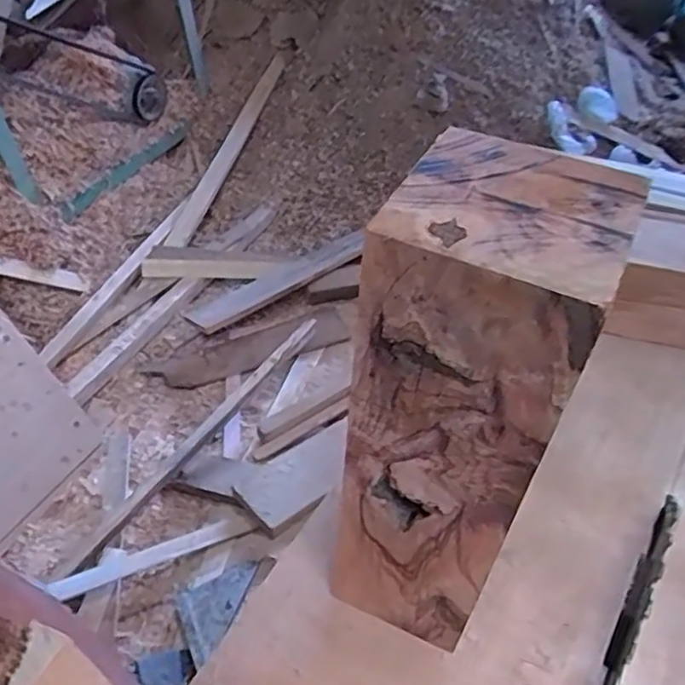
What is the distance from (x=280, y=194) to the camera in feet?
6.24

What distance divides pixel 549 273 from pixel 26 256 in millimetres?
1479

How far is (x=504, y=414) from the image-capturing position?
0.31 meters

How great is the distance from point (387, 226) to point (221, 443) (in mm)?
1202

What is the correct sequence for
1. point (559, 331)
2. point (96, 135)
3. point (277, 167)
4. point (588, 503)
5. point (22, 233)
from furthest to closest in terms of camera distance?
point (277, 167)
point (96, 135)
point (22, 233)
point (588, 503)
point (559, 331)

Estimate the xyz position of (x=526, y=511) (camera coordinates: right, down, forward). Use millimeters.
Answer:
(159, 147, 587)

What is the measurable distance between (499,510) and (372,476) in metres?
0.08

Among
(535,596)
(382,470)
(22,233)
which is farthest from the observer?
(22,233)

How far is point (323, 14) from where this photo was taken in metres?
2.02

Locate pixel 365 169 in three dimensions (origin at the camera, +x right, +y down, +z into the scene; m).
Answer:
(0.067, -0.497, 1.940)

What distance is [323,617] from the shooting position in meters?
0.52

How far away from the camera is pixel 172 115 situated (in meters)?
1.94

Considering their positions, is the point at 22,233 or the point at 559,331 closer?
the point at 559,331

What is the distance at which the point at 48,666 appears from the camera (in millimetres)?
151

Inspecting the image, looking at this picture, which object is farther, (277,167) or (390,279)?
(277,167)

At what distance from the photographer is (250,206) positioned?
1.89 metres

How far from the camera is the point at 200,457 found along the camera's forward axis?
137.7 cm

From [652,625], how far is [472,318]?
0.38 metres

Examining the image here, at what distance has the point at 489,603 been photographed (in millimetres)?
532

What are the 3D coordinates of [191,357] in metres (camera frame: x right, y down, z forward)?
(-0.358, 0.035, 1.602)

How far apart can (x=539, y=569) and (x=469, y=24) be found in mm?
1845

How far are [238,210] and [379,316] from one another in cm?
166.6

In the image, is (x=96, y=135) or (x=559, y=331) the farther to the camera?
(x=96, y=135)
